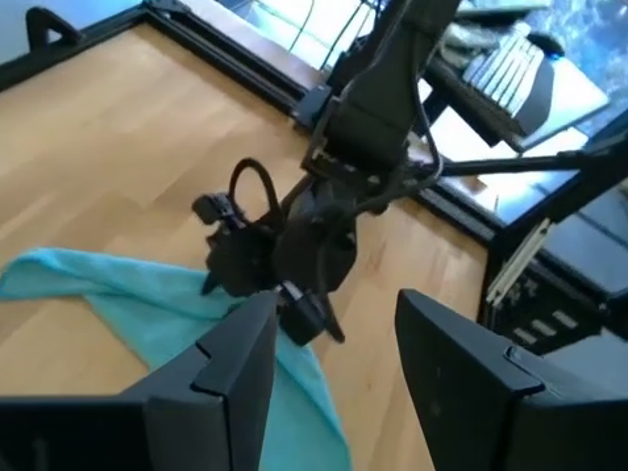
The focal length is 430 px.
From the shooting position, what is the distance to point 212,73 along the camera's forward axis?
2.336 ft

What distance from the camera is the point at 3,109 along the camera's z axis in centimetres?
51.0

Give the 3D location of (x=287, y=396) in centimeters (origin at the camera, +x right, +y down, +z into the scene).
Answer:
(-2.9, 17.7, 46.4)

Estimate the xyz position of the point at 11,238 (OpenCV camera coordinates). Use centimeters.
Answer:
(-32.0, 0.3, 43.2)

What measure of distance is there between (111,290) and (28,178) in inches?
6.76

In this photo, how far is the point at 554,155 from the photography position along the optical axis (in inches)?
23.70

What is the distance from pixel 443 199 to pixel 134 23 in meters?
0.60

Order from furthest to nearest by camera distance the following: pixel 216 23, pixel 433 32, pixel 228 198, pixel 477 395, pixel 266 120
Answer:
pixel 216 23 → pixel 266 120 → pixel 228 198 → pixel 433 32 → pixel 477 395

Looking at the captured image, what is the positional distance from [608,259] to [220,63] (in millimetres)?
2530

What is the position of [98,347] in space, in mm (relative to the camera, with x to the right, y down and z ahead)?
(-215, 112, 411)

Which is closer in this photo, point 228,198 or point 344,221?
point 344,221

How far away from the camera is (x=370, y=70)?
348 millimetres

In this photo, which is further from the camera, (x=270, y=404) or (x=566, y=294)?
(x=566, y=294)

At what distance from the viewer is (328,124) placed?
35.1 centimetres

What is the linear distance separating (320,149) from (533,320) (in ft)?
2.04

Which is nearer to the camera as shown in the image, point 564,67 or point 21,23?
point 564,67

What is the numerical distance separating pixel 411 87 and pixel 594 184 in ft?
1.32

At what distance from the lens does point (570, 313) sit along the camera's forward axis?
74.5cm

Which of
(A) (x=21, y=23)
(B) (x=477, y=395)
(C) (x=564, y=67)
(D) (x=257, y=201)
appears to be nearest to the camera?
(B) (x=477, y=395)

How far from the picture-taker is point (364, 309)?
22.47 inches

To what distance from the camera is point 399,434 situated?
1.623ft

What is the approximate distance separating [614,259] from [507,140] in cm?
208.2

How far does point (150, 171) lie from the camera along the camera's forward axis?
1.809 ft
